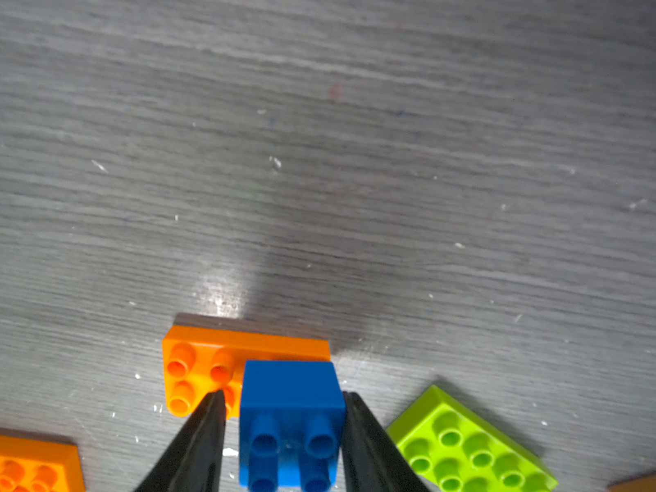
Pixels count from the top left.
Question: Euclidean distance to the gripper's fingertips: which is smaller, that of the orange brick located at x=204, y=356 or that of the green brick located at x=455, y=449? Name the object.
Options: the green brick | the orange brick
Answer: the orange brick

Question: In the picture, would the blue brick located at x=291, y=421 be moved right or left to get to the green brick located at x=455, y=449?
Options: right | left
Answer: right

